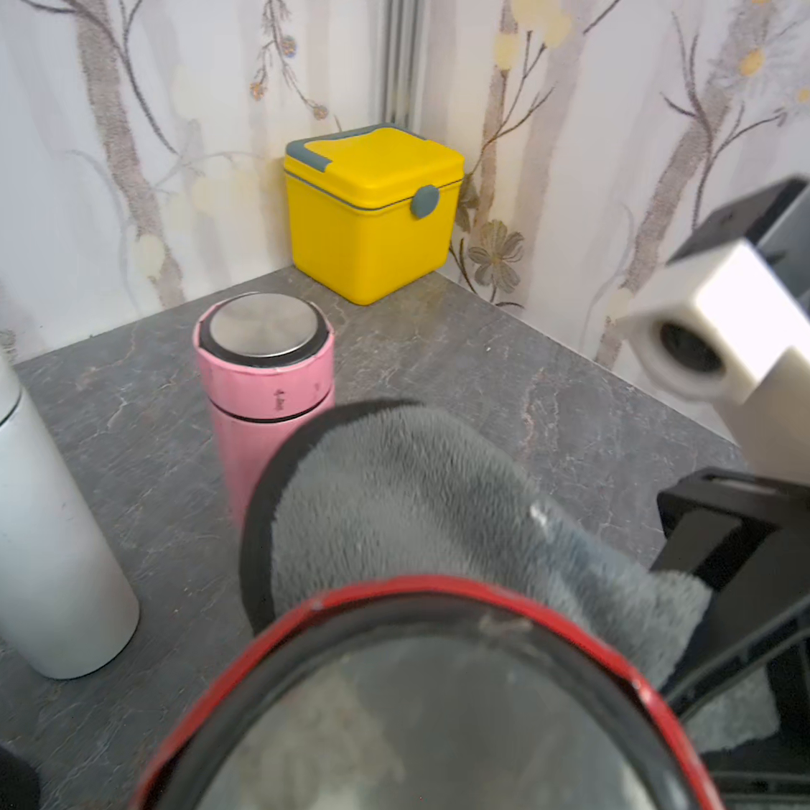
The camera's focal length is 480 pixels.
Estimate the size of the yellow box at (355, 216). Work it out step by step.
Actual span: about 23.3 cm
Endpoints: (290, 223), (455, 207)
Span in pixels = sqrt((455 - 290)^2 + (223 - 207)^2) = 166 px
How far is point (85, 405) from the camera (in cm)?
46.4
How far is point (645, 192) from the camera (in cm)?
59.0
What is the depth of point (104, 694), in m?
0.304
